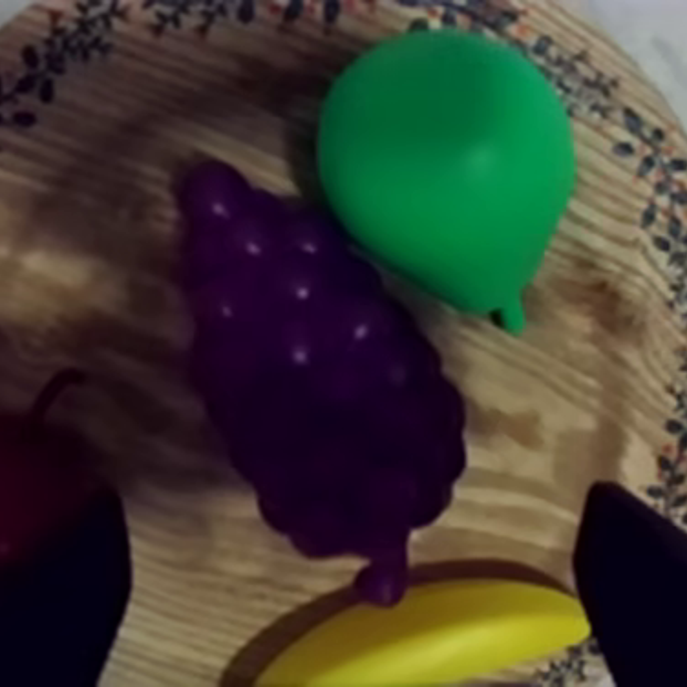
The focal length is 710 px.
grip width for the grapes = 6 cm
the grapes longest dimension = 12 cm
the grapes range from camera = 18 cm
